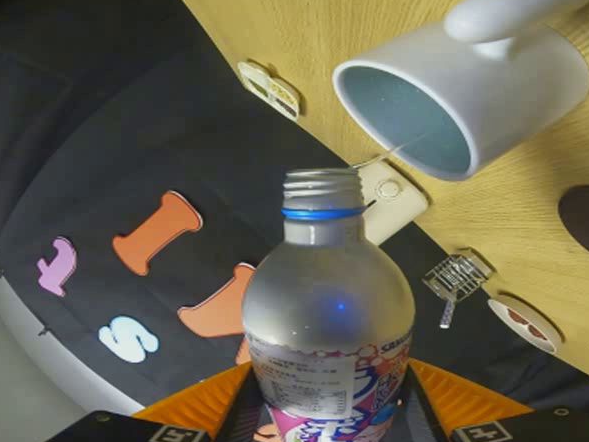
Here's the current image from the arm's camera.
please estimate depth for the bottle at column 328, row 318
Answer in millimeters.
It's roughly 89 mm from the lens.
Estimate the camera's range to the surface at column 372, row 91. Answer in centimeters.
Roughly 13.2 cm.
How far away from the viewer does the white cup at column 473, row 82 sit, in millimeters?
Estimated at 81 mm.
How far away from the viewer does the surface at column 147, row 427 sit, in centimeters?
Somewhere near 6.7 cm.
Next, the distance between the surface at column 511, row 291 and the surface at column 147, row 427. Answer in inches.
Straight line: 21.3 in.
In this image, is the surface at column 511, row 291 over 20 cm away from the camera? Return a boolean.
True
